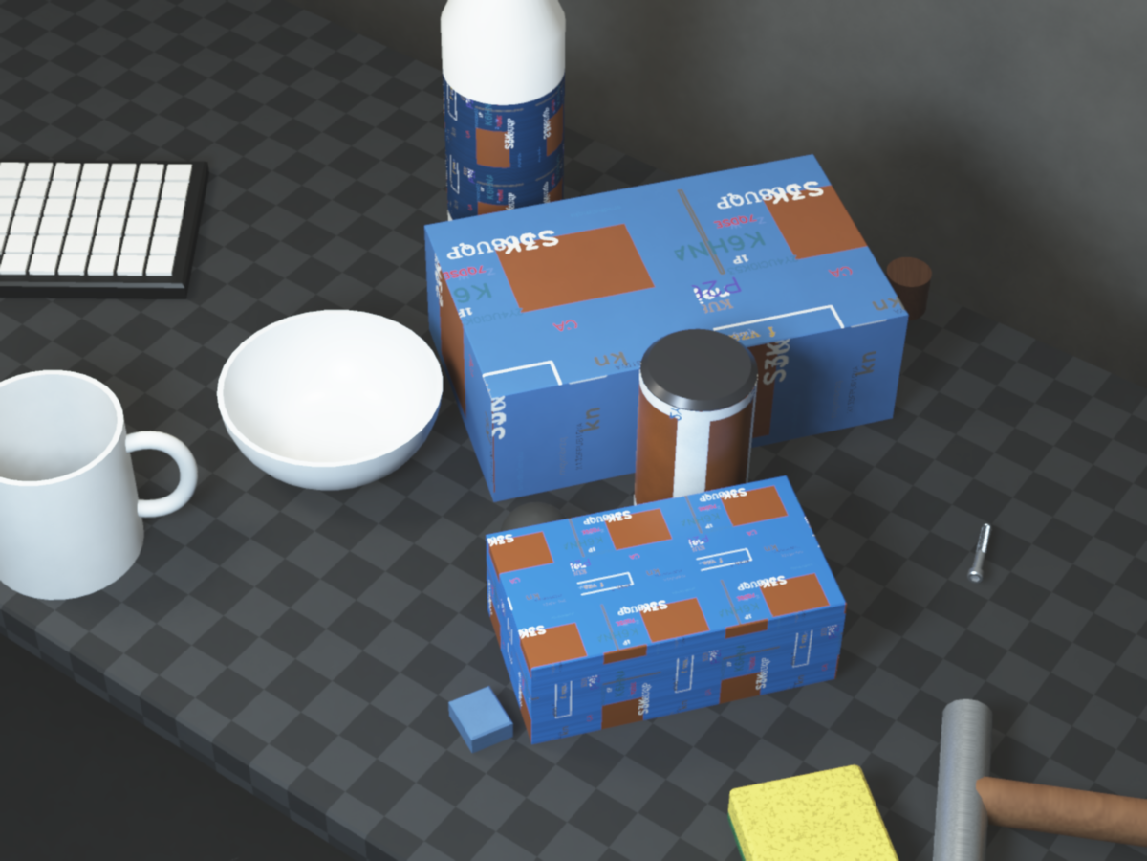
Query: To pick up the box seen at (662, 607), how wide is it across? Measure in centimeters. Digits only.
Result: 12
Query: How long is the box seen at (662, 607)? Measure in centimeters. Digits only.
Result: 19
